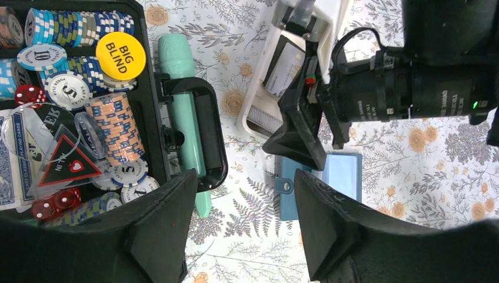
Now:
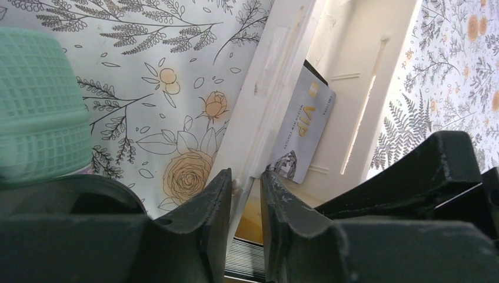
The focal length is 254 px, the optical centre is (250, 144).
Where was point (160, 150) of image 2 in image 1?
[220, 88]
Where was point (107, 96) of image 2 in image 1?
[199, 64]
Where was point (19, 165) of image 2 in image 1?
[177, 74]
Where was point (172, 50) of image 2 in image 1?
[225, 45]
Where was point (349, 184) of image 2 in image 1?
hidden
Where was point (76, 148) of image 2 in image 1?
[192, 72]
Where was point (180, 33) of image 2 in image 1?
[228, 38]
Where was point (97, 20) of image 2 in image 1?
[196, 35]
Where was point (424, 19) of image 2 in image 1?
[386, 21]
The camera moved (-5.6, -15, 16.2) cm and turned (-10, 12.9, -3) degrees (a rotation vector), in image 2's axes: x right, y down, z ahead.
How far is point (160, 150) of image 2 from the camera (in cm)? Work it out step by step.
Same point in image 1: (220, 88)
Lens distortion: small
Corrected for the turn = (220, 88) rotated by (10, -12.9, 3) degrees = (160, 31)
Shift in y = 31 − 150 = -119 px
Pixels from centre = 31 − 144 = -113 px
Depth = (focal length × move down − pixels from centre × move ahead) / shift = (254 × (-15) − (-113) × 16.2) / (-119) = (-3810 − (-1830.6)) / (-119) = -1979.4 / (-119) = 16.6 cm
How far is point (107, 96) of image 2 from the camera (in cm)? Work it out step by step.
Same point in image 1: (199, 64)
Lens distortion: small
Corrected for the turn = (199, 64) rotated by (10, -12.9, 3) degrees = (135, -2)
Shift in y = -2 − 96 = -98 px
Pixels from centre = -2 − 144 = -146 px
Depth = (focal length × move down − pixels from centre × move ahead) / shift = (254 × (-15) − (-146) × 16.2) / (-98) = (-3810 − (-2365.2)) / (-98) = -1444.8 / (-98) = 14.7 cm
